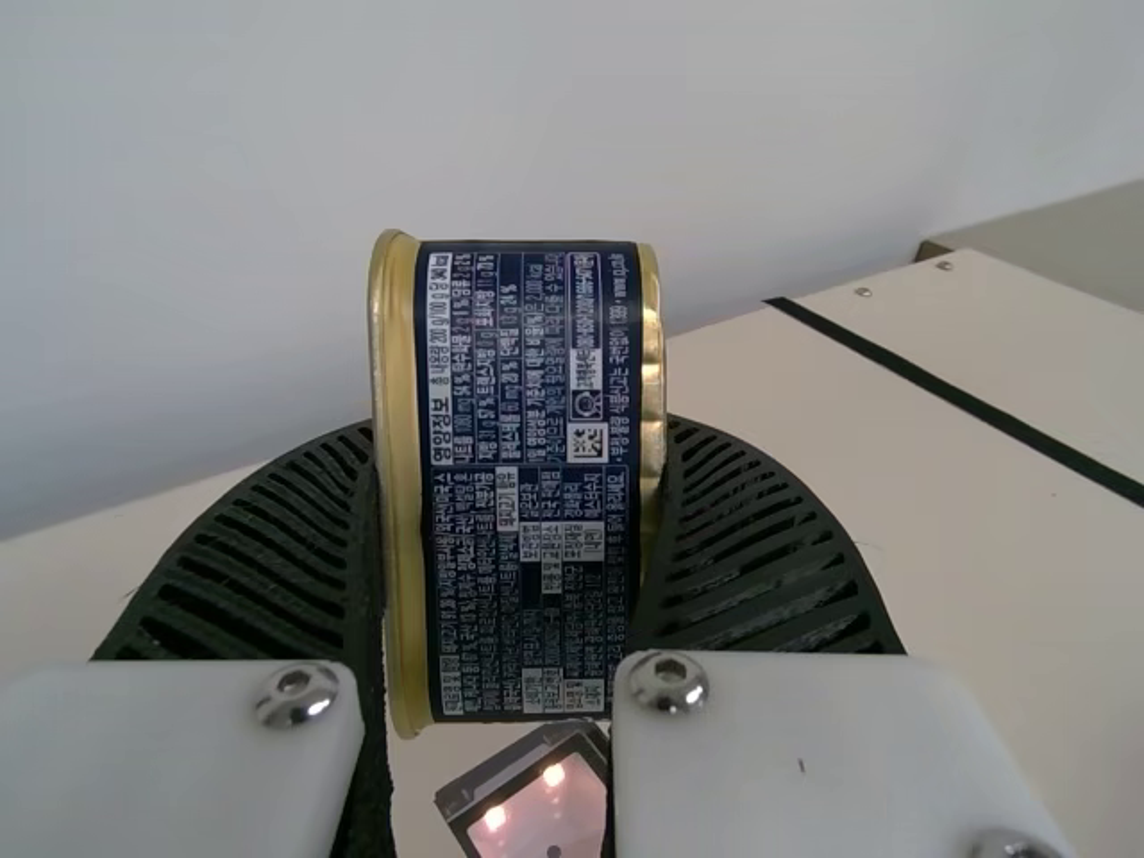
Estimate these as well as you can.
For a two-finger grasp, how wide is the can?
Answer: The can has a width of 0.045 m.
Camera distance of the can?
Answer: Relative to the camera, the can sits at a depth of 0.110 m.
